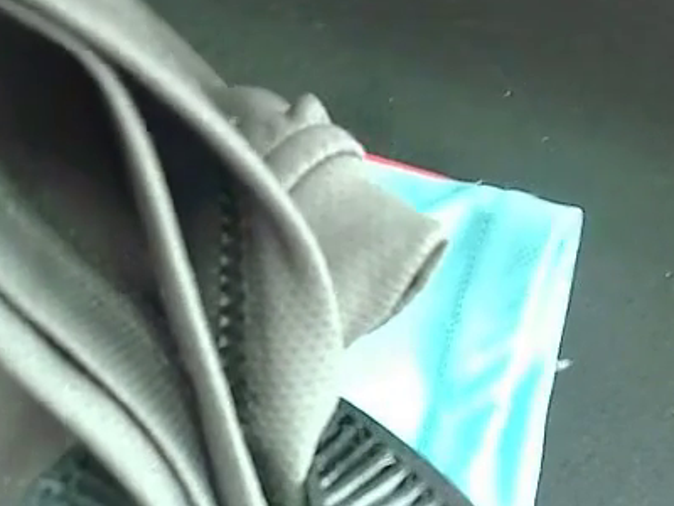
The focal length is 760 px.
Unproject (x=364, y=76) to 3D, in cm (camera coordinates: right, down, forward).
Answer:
(0.9, -5.9, 25.9)

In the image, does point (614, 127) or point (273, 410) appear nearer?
point (273, 410)

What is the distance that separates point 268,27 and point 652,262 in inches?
6.88

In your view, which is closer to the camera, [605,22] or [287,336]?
[287,336]

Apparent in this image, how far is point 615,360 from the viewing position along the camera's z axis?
0.30 meters

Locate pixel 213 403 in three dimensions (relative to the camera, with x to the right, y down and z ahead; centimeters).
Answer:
(-1.5, 1.8, 9.1)

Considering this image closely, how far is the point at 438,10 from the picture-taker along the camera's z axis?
27.5cm

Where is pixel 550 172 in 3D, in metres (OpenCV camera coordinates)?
(0.078, -0.030, 0.291)

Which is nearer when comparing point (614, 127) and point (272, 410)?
point (272, 410)

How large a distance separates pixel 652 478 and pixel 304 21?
21.3 cm

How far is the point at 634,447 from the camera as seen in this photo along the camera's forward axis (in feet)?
0.98

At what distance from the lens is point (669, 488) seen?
0.998 feet

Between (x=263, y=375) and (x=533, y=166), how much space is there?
215mm

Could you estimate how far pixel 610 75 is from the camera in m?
0.31

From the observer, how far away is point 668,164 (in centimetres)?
31.6

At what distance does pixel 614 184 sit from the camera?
0.30m

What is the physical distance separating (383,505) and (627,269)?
9.55 inches

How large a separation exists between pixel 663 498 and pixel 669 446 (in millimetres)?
20

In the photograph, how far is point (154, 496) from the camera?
0.275 ft

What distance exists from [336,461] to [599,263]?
0.23 m

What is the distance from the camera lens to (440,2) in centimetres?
27.6
